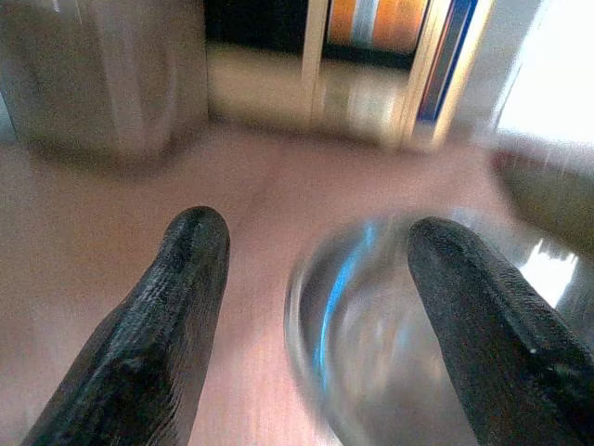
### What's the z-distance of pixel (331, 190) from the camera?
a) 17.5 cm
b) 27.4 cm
b

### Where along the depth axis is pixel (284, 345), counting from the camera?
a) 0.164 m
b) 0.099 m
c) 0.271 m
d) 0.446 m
a

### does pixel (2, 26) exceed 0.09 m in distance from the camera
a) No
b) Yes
b

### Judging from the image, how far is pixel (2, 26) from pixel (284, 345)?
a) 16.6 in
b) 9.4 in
b

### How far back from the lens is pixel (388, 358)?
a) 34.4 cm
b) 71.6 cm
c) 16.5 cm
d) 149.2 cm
c

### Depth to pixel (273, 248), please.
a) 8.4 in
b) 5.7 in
a

